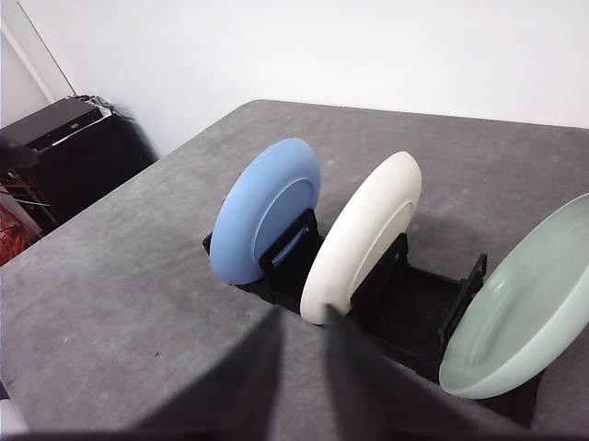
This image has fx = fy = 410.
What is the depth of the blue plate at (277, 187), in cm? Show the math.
Physical size ~ 18.5 cm
Edges: (215, 273), (310, 148)
Apparent size = sqrt((310 - 215)**2 + (273 - 148)**2) = 157 px
Distance from the camera = focal length * physical size / apparent size = 410 * 18.5 / 157 = 48.3 cm
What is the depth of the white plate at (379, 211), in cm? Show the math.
Physical size ~ 18.5 cm
Edges: (304, 319), (414, 162)
Apparent size = sqrt((414 - 304)**2 + (319 - 162)**2) = 192 px
Distance from the camera = focal length * physical size / apparent size = 410 * 18.5 / 192 = 39.5 cm
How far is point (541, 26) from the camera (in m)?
0.591
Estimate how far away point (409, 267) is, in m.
0.501
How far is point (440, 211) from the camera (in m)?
0.589
